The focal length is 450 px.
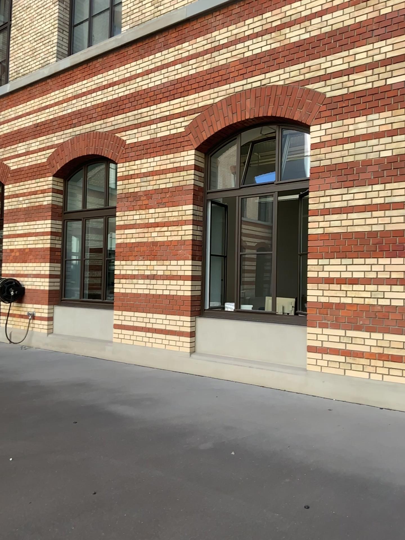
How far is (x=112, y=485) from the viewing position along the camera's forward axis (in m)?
2.95

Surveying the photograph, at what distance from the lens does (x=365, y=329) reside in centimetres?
482

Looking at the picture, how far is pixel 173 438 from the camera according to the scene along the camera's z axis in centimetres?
376

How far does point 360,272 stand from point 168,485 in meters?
3.07

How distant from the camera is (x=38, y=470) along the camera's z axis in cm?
315

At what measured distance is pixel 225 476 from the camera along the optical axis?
10.1 ft

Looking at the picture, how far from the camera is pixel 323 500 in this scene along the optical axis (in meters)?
2.78

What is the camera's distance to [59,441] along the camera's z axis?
3.68m

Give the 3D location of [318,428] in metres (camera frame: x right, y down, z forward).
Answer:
(1.02, 1.42, 4.00)

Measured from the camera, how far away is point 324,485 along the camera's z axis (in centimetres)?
296

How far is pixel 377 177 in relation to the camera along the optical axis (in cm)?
476

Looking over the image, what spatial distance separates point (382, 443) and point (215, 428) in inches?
54.8

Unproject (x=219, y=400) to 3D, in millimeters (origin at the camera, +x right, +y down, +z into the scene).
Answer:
(172, 1422, 4836)

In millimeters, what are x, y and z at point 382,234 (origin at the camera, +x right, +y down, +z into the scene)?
(1856, -357, 4680)
